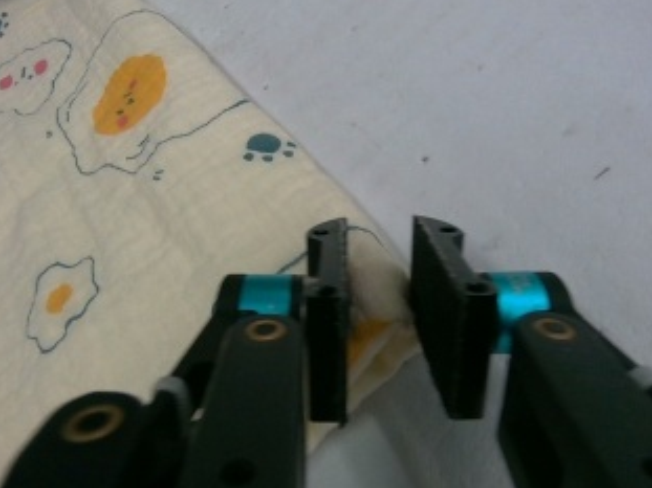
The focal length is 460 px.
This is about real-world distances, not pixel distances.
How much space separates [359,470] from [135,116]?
0.465ft

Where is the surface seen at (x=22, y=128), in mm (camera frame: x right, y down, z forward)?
(-130, -49, 195)

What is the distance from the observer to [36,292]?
0.15 metres

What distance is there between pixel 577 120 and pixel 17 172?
198mm

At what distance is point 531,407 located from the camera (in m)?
0.06

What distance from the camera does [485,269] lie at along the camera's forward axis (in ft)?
0.36

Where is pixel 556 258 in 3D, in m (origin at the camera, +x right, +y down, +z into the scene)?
(0.054, 0.003, 0.105)

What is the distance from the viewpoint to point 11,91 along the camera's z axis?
0.698 ft

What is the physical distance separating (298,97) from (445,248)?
0.309ft

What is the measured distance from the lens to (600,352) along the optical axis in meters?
0.06

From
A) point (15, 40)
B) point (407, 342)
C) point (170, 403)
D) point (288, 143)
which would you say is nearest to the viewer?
point (170, 403)

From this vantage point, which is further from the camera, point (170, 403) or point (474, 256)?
point (474, 256)

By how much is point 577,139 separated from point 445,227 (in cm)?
5.3

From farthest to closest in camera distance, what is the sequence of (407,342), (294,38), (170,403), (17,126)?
(17,126) → (294,38) → (407,342) → (170,403)

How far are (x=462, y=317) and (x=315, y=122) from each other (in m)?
0.10

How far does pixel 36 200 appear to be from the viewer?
172mm

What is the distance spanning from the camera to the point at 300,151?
13.1 centimetres

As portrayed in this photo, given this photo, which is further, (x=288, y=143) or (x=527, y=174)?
(x=288, y=143)

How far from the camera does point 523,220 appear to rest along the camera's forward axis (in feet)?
0.37

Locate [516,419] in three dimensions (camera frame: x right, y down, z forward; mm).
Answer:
(28, 26, 66)

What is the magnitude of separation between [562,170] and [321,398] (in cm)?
8.4

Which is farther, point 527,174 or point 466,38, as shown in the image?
point 466,38

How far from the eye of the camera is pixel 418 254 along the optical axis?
0.09 metres
